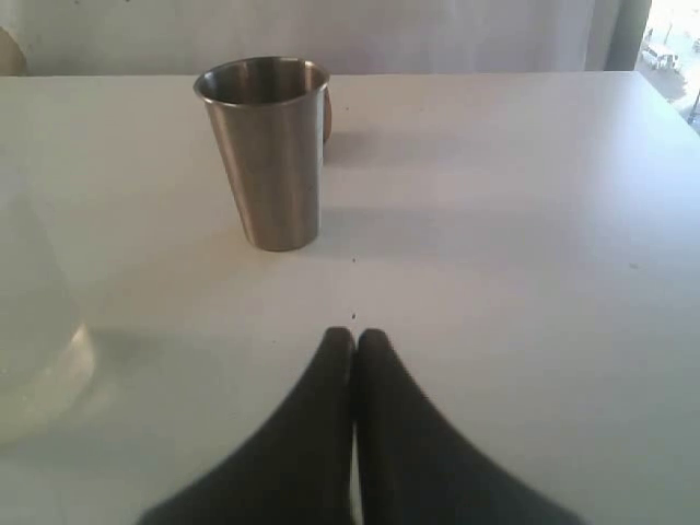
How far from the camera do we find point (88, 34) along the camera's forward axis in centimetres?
74.3

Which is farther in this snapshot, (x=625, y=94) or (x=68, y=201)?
(x=625, y=94)

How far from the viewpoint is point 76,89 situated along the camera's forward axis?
0.721 m

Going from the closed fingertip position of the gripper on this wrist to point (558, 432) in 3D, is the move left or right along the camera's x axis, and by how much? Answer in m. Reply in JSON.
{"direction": "right", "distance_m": 0.104}

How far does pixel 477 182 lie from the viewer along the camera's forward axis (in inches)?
18.94

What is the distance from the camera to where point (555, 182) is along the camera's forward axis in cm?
47.5

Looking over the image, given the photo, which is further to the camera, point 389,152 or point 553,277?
point 389,152

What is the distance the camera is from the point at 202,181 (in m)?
0.504

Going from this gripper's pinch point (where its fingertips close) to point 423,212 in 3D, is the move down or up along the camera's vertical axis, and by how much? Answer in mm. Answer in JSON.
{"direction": "up", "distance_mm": 55}

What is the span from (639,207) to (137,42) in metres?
0.653

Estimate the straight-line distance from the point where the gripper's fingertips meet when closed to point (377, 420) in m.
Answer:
0.038

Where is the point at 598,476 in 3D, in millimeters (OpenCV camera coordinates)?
(117, 111, 254)

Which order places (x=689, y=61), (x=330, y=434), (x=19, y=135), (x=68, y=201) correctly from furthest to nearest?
(x=689, y=61)
(x=19, y=135)
(x=68, y=201)
(x=330, y=434)

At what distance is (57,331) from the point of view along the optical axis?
34.9 centimetres

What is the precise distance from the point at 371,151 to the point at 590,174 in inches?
7.98

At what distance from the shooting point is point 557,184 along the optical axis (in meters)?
0.472

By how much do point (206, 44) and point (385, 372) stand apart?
73.1 cm

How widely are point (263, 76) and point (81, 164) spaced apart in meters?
0.257

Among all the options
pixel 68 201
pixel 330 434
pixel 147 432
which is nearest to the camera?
pixel 330 434

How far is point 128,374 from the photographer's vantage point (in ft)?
1.040

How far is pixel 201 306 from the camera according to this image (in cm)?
36.2

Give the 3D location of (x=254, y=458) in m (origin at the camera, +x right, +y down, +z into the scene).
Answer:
(-0.012, 0.028, 0.069)

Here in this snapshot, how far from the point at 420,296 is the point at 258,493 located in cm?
30.5

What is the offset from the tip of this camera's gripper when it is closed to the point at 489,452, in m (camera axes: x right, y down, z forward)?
(0.068, 0.071, 0.146)

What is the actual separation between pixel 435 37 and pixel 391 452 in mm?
717

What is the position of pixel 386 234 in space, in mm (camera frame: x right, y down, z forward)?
(30, -3, 421)

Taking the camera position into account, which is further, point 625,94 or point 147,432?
point 625,94
